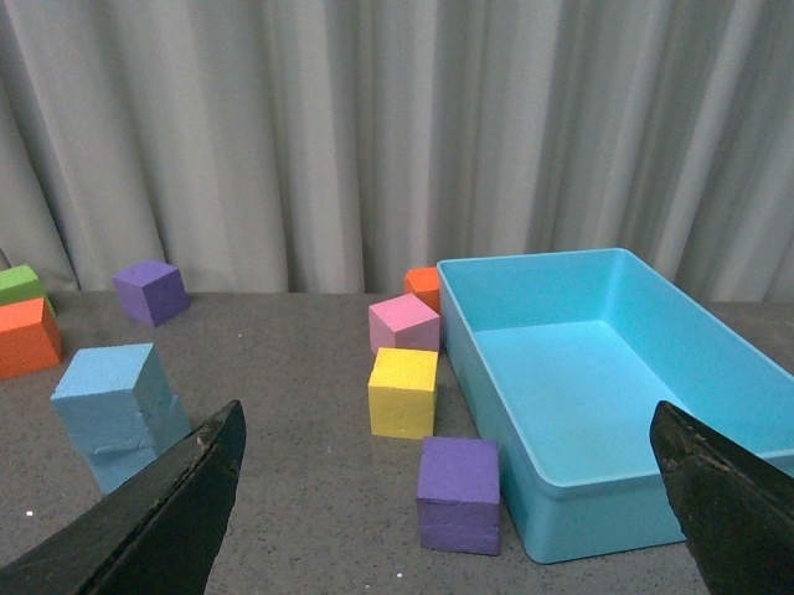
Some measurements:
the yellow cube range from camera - 43.9 cm
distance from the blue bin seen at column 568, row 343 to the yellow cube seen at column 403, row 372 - 24.6 cm
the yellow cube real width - 5.8 cm
